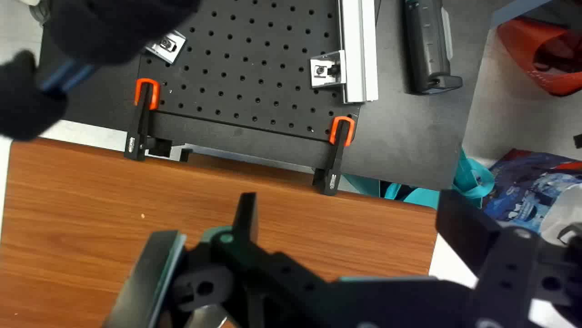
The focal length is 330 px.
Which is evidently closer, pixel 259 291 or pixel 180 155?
pixel 259 291

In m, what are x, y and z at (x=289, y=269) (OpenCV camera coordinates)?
(-0.001, 0.028, 0.090)

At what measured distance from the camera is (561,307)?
11.5 cm

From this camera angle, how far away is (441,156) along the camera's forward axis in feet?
1.536

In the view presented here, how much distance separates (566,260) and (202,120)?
16.66 inches

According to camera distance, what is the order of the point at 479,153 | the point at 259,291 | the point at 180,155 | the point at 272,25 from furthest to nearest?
the point at 479,153, the point at 180,155, the point at 272,25, the point at 259,291

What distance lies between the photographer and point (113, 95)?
0.461 m

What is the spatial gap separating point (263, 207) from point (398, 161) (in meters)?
0.200

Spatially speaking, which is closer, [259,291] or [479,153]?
[259,291]

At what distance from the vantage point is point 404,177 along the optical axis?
470 millimetres

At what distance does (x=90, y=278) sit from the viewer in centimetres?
46.7

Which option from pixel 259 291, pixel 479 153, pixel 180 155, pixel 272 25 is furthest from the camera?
pixel 479 153

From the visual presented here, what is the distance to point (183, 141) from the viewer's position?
18.37 inches

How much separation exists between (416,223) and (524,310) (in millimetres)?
407

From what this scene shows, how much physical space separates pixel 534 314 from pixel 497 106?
31.12 inches

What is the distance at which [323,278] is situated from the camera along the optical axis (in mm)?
470

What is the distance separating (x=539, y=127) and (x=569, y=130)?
0.104 metres

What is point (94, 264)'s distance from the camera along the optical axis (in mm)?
465

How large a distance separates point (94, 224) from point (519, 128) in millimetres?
1305

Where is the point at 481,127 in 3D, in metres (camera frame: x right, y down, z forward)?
(0.666, -0.132, 1.172)

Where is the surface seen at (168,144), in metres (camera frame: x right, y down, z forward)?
(-0.180, -0.030, 0.487)

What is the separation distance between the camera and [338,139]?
452 millimetres
